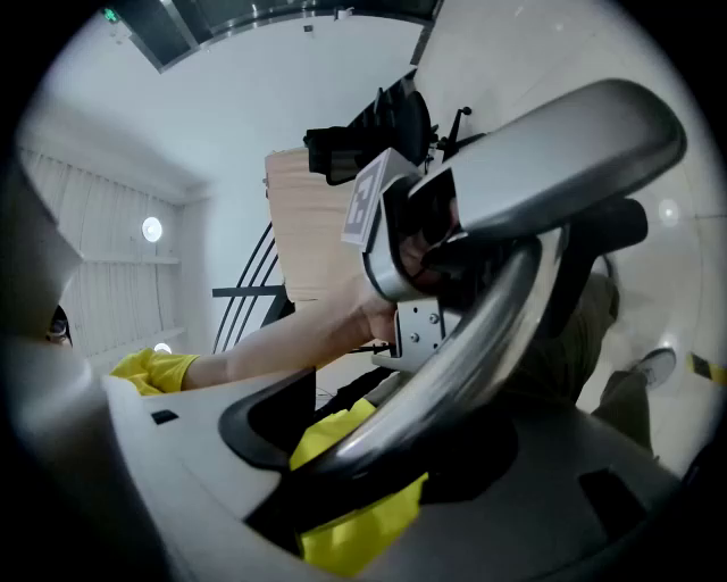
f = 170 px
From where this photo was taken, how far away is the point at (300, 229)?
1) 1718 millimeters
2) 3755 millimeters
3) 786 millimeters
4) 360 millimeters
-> 1
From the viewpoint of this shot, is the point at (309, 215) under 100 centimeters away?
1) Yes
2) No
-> 2
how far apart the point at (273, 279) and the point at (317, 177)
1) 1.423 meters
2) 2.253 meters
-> 1
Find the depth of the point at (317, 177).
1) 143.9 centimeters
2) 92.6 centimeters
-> 1
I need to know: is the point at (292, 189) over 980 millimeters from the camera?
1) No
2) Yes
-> 2
